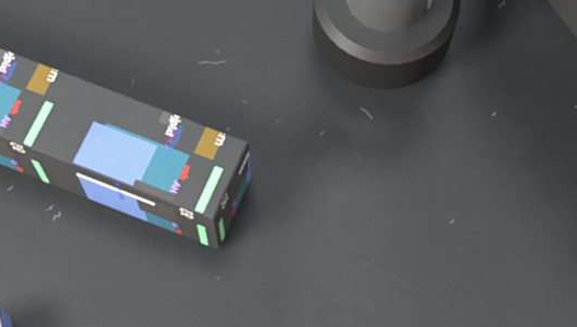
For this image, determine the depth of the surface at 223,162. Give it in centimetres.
47.2 cm from the camera.
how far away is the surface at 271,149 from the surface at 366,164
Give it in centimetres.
Around 4.6 cm, point to point.
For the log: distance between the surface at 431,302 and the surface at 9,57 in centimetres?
Close to 21.9 cm.
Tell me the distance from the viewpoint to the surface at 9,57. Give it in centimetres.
The depth is 48.9 cm.
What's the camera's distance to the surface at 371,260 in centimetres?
Roughly 50.3 cm from the viewpoint.
